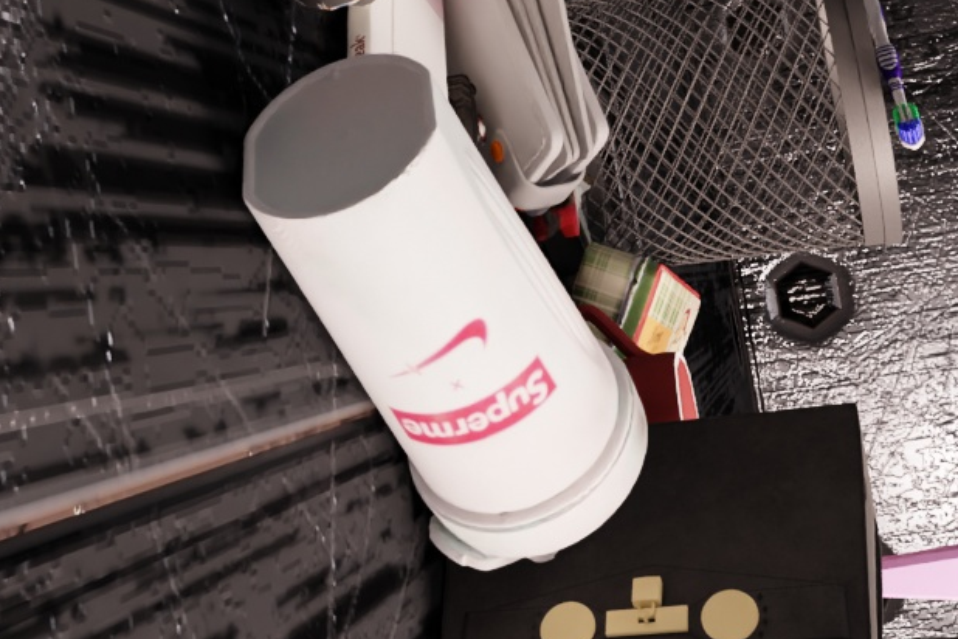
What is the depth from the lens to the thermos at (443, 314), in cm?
51.9
